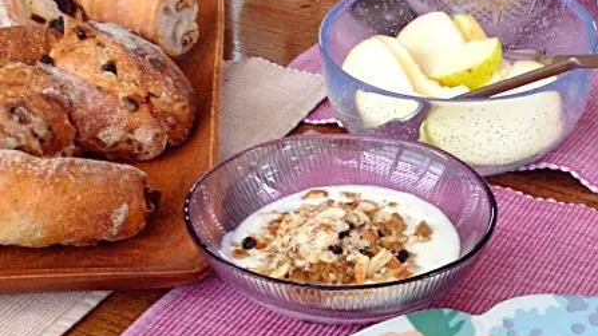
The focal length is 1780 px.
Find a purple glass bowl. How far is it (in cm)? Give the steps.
Location: (337, 170)
Endpoints: (185, 216), (495, 216)
Size in the image = 495 - 185 = 310 px
True size ≈ 14.7 cm
Distance = focal length * true size / size in the image = 1780 * 14.7 / 310 = 84.4 cm
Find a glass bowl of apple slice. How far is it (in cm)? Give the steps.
Location: (456, 58)
Endpoints: (320, 47), (590, 79)
Size in the image = sqrt((590 - 320)^2 + (79 - 47)^2) = 272 px
True size ≈ 14.1 cm
Distance = focal length * true size / size in the image = 1780 * 14.1 / 272 = 92.3 cm
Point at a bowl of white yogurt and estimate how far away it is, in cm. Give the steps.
Location: (340, 224)
Endpoints: (187, 224), (492, 226)
Size in the image = sqrt((492 - 187)^2 + (226 - 224)^2) = 305 px
True size ≈ 14.1 cm
Distance = focal length * true size / size in the image = 1780 * 14.1 / 305 = 82.3 cm
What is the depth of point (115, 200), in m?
0.822
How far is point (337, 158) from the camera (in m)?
0.870
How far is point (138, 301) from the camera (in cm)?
81.9
